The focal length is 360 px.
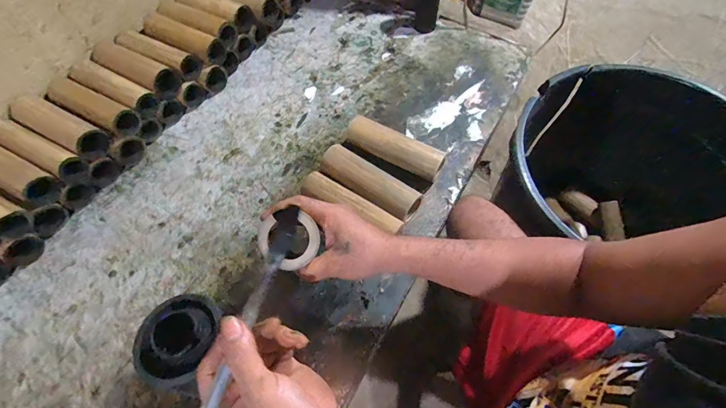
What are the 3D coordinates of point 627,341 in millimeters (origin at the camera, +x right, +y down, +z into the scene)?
(334, 175, 451)

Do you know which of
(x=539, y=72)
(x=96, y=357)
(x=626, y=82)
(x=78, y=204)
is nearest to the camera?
(x=96, y=357)

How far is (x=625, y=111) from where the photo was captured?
779 millimetres

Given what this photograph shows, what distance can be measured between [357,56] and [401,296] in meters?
0.54

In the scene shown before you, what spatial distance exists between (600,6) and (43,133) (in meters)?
1.60

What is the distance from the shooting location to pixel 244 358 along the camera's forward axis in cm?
26.9

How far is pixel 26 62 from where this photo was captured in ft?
2.02

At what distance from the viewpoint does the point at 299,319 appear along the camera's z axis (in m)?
0.50

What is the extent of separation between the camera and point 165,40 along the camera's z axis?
0.72m

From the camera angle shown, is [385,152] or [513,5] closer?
[385,152]

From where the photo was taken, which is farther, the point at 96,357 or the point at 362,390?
the point at 362,390

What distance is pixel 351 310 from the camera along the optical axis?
1.691 ft

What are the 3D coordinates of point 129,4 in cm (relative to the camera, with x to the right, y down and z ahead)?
(-47.5, -40.7, 72.5)

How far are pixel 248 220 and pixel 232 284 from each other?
0.370 ft

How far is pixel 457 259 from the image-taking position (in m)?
0.38

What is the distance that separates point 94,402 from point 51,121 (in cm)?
46.3

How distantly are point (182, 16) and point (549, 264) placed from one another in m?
0.81

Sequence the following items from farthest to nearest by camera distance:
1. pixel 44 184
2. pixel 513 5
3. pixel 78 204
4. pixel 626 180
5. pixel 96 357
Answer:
1. pixel 513 5
2. pixel 626 180
3. pixel 78 204
4. pixel 44 184
5. pixel 96 357

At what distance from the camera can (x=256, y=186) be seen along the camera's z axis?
637 millimetres

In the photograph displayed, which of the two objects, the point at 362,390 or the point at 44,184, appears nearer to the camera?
the point at 44,184

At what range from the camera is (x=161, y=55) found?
0.68 metres

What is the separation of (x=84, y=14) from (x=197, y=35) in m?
0.20

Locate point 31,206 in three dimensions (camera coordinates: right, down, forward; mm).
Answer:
(-519, 4, 558)
